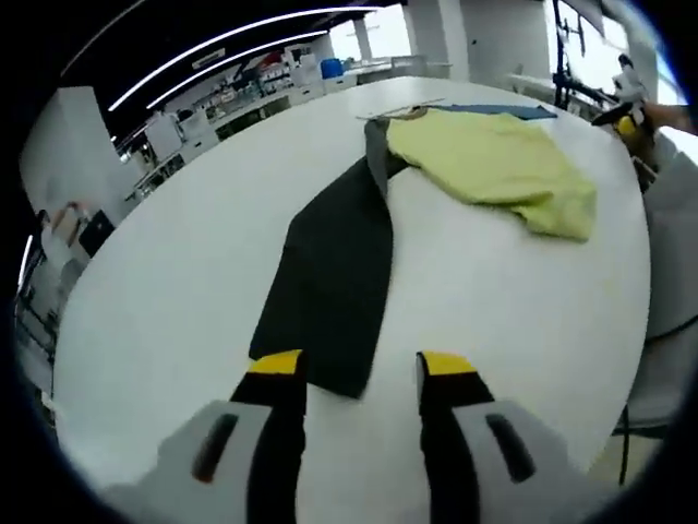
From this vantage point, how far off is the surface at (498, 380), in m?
0.105
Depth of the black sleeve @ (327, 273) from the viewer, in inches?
7.3
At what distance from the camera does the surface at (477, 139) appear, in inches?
11.6
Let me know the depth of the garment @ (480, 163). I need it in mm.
242
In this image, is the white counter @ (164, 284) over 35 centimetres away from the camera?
no
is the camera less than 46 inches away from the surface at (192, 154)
no
